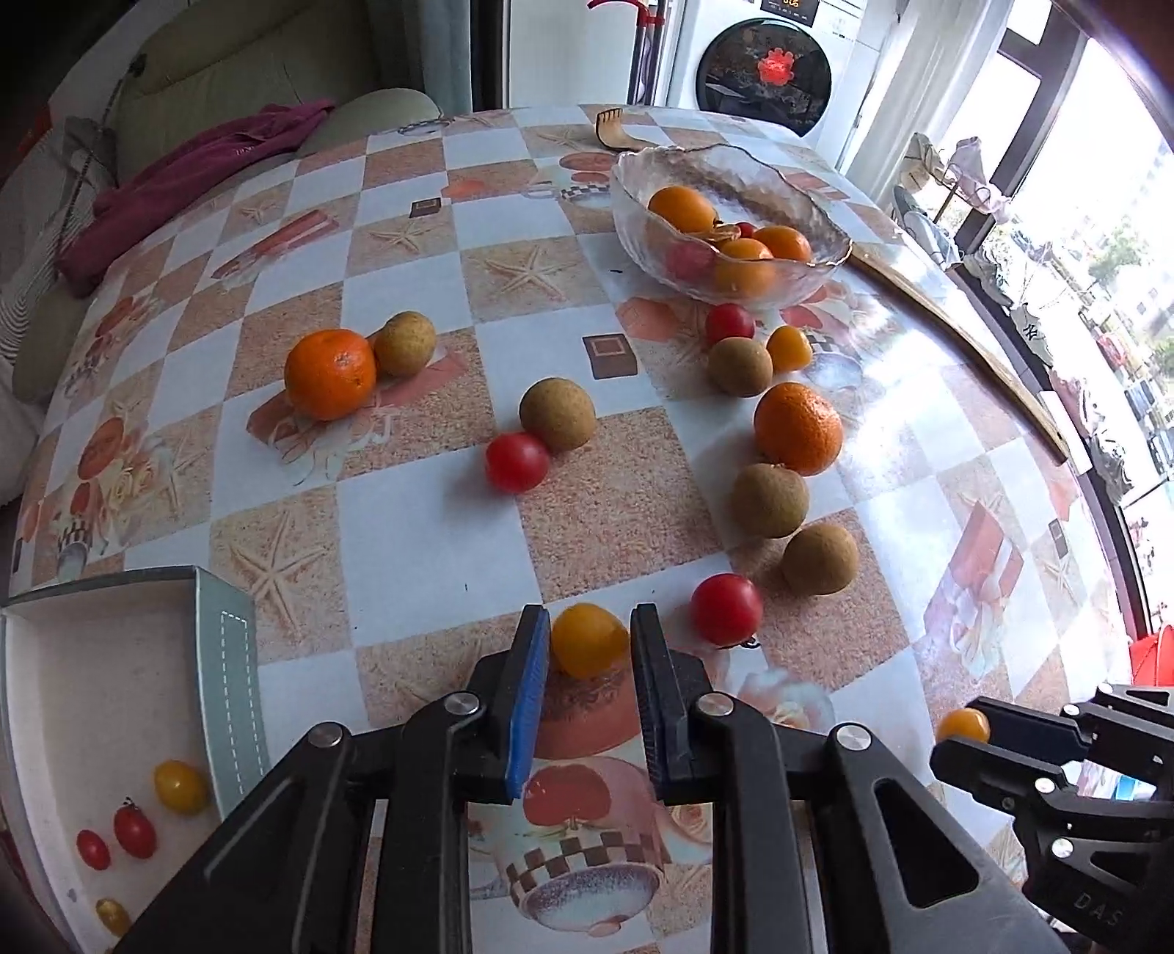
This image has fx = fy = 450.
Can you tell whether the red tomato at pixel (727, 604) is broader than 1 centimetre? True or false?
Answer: True.
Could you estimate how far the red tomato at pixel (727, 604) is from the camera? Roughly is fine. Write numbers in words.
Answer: Thirteen centimetres.
